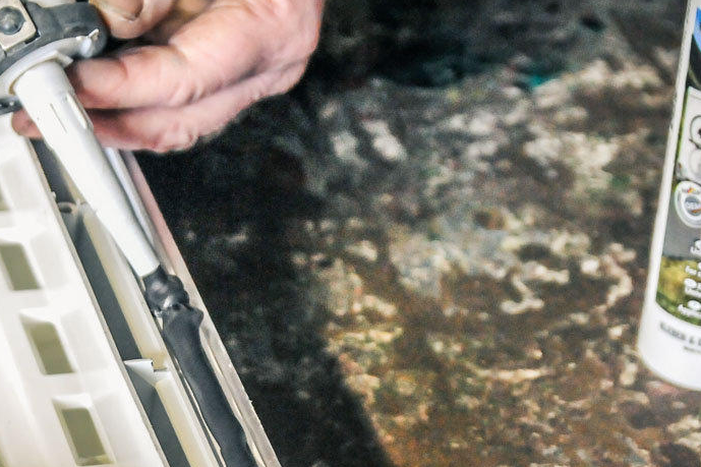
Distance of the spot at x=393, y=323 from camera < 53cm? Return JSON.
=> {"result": false}
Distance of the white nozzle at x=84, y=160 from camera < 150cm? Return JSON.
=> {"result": true}
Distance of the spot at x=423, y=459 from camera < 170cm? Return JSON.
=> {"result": true}
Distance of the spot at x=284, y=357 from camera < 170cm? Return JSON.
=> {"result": true}
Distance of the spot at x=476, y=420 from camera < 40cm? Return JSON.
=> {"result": false}
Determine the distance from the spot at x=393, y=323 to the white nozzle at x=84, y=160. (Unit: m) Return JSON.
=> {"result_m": 0.198}
